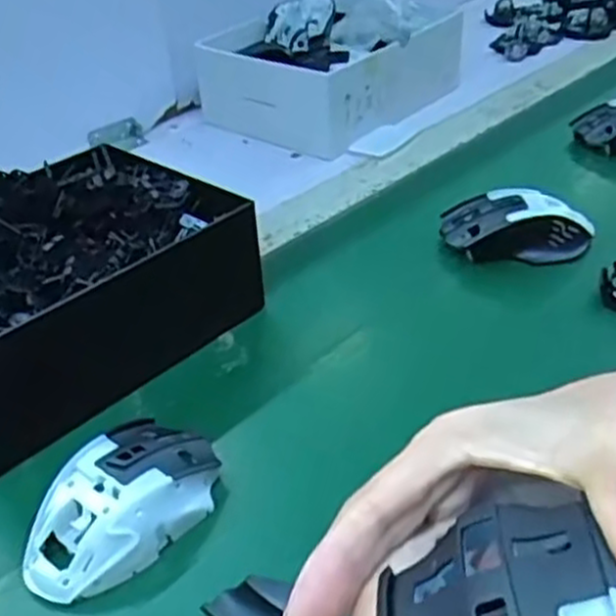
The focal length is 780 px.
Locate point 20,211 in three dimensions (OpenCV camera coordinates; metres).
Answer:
(-0.204, -0.069, 0.543)

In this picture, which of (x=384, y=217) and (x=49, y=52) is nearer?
(x=384, y=217)

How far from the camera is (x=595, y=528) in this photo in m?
0.186

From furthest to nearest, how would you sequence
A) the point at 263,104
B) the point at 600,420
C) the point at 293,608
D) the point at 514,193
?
the point at 263,104 > the point at 514,193 > the point at 600,420 > the point at 293,608

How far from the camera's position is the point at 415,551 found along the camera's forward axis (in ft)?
0.735

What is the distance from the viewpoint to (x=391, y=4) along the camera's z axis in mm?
858

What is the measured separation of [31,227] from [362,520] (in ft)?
1.323

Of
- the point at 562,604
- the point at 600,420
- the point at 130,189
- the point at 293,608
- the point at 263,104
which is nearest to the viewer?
the point at 562,604

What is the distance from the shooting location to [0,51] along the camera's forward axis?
842 millimetres

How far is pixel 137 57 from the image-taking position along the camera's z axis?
0.883 metres

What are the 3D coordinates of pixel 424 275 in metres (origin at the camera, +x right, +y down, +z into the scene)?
(0.088, -0.025, 0.602)

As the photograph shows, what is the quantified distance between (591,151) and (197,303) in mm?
418

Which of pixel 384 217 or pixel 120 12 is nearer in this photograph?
pixel 384 217

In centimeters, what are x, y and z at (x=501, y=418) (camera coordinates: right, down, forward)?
(5.8, 3.3, 24.2)

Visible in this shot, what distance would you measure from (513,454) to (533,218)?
0.393m

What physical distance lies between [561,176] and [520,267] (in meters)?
0.167

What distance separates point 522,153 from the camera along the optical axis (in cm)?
74.4

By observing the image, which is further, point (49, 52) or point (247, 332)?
point (49, 52)

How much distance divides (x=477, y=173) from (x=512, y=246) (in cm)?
14.4

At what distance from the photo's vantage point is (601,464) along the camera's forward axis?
8.03 inches

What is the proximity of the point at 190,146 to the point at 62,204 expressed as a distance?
320 millimetres

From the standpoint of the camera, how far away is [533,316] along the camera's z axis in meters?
0.571

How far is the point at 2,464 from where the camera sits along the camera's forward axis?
450mm
